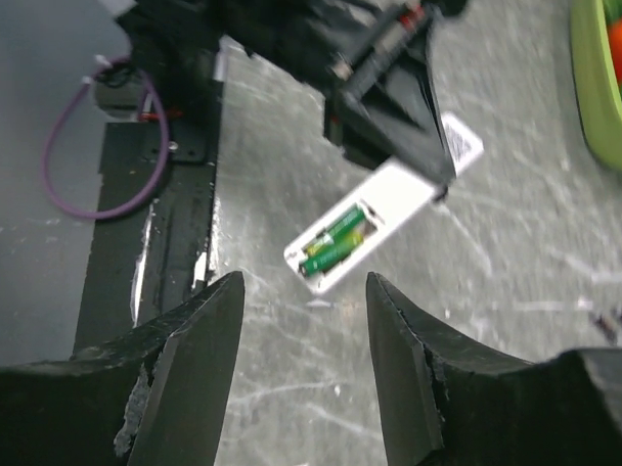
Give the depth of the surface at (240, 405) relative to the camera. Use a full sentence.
From the viewpoint of this photo, the surface at (240, 405) is 38.3 cm away.

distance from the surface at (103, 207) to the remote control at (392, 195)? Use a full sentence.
Going straight from the surface at (103, 207) to the remote control at (392, 195) covers 32.4 cm.

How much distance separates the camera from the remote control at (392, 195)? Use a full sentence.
In camera coordinates, the remote control at (392, 195) has a depth of 25.2 cm.

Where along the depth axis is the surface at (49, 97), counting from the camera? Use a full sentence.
Looking through the camera, the surface at (49, 97) is about 46.7 cm away.

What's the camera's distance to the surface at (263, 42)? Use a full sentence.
The distance between the lens and the surface at (263, 42) is 29.4 cm.

